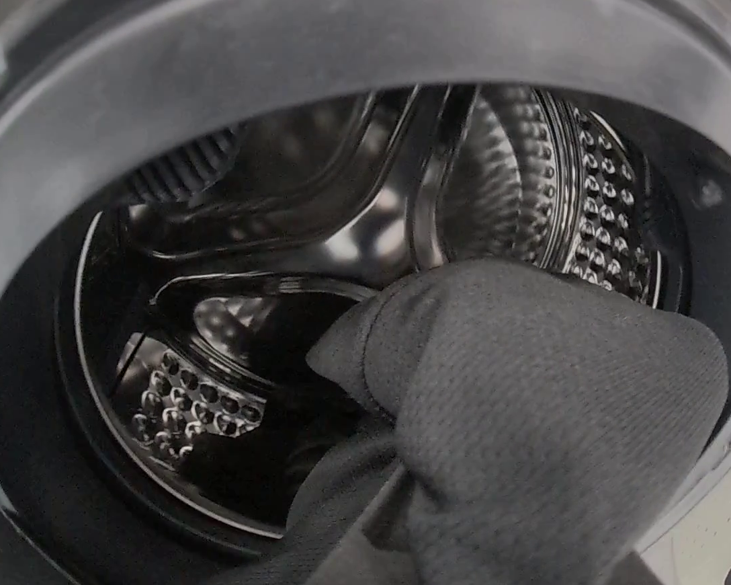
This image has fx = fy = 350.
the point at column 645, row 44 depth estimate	2.7 centimeters
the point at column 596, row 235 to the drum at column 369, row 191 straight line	26.2 centimeters
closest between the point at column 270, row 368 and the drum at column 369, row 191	the drum at column 369, row 191
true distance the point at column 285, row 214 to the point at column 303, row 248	3.7 centimeters
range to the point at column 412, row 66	3.1 centimeters
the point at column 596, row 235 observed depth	33.5 centimeters
